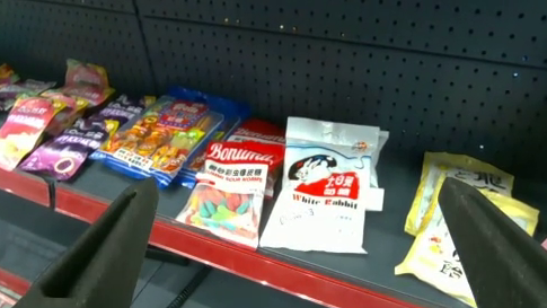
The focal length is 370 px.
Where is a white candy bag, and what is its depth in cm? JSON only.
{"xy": [316, 223], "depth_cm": 49.6}
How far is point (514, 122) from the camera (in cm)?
54.5
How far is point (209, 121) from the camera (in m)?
0.66
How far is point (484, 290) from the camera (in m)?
0.10
